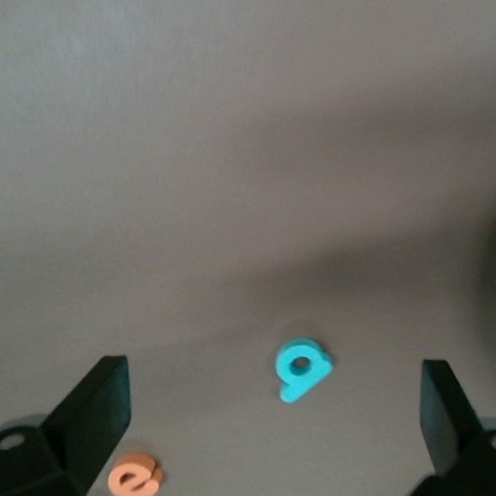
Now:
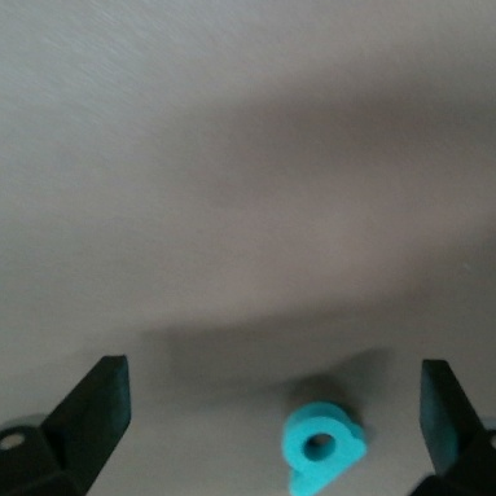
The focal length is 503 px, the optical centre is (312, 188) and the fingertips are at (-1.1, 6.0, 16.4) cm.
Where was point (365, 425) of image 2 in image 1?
[332, 353]
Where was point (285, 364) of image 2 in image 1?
[279, 310]
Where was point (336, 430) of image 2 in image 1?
[311, 355]
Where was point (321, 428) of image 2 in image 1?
[302, 353]
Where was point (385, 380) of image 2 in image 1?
[346, 322]
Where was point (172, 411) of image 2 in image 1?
[202, 341]
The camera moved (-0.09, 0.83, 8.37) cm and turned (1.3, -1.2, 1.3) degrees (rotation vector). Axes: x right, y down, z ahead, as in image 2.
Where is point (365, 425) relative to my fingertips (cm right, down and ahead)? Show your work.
In image 1: (332, 353)
Lens distortion: small
With the camera's turn undone = (332, 353) rotated by (-1.3, 1.2, -1.3) degrees = (347, 365)
Parallax in y = 365 − 425 = -60 px
Pixels from centre = 365 − 188 = 177 px
Depth = (focal length × move down − pixels from centre × move ahead) ÷ parallax = (503 × 0.83 − 177 × 8.37) ÷ (-60) = (417.49 − 1481.49) ÷ (-60) = -1064 ÷ (-60) = 17.7 cm
Right of the camera = (x − centre x) × depth ÷ focal length = (365 − 312) × 17.7 ÷ 503 = 1.9 cm
Down from the camera = (y − centre y) × depth ÷ focal length = (425 − 188) × 17.7 ÷ 503 = 8.3 cm
Offset = (right, down, depth) − fingertips = (1.9, 8.3, 17.7) − (-1.1, 6.0, 16.4) = (3.0, 2.3, 1.3) cm
Between the fingers? no
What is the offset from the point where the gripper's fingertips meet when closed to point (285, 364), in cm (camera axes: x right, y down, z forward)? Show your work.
In image 1: (279, 310)
Lens distortion: small
With the camera's turn undone = (279, 310) rotated by (-1.3, 1.2, -1.3) degrees = (292, 323)
Parallax in y = 323 − 364 = -41 px
Pixels from centre = 323 − 188 = 135 px
Depth = (focal length × move down − pixels from centre × move ahead) ÷ parallax = (503 × 0.83 − 135 × 8.37) ÷ (-41) = (417.49 − 1129.95) ÷ (-41) = -712.46 ÷ (-41) = 17.4 cm
Right of the camera = (x − centre x) × depth ÷ focal length = (285 − 312) × 17.4 ÷ 503 = -0.9 cm
Down from the camera = (y − centre y) × depth ÷ focal length = (364 − 188) × 17.4 ÷ 503 = 6.1 cm
Offset = (right, down, depth) − fingertips = (-0.9, 6.1, 17.4) − (-1.1, 6.0, 16.4) = (0.2, 0.1, 1.0) cm
Between the fingers? maybe
